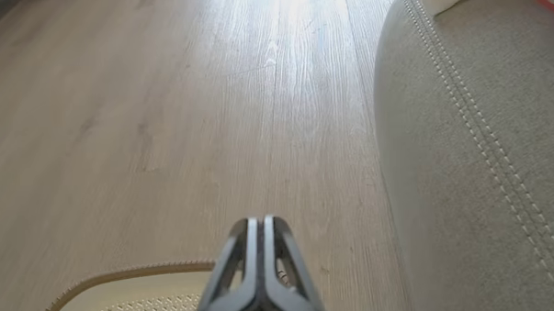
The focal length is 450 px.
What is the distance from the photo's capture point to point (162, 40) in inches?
54.87

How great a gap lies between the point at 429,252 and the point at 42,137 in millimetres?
1078

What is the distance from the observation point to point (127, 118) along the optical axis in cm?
108.5

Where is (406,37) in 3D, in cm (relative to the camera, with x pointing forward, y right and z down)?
(40.2, 11.1, -10.2)

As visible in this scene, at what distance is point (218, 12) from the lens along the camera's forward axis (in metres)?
1.43

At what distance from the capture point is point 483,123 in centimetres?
27.6

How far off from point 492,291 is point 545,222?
45 millimetres

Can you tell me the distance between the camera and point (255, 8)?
137.2 centimetres

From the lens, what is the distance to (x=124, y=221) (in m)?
0.81

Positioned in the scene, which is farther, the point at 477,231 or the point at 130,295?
the point at 130,295

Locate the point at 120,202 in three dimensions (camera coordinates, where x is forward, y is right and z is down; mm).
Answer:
(856, -296, 90)

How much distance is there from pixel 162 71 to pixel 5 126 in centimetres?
47.6

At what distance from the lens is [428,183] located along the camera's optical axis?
0.32 metres

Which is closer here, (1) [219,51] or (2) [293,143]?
(2) [293,143]

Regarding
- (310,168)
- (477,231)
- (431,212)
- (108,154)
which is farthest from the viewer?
(108,154)

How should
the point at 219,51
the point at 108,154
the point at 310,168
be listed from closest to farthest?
1. the point at 310,168
2. the point at 108,154
3. the point at 219,51

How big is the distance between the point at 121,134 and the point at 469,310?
0.92m

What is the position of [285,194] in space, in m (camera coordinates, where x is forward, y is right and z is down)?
(0.756, 0.013, 0.064)

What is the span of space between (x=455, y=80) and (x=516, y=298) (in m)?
0.15

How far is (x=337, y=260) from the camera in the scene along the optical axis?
2.079 feet

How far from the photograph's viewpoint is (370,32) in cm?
107.4

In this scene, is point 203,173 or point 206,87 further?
point 206,87

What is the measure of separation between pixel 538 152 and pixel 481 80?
0.07m
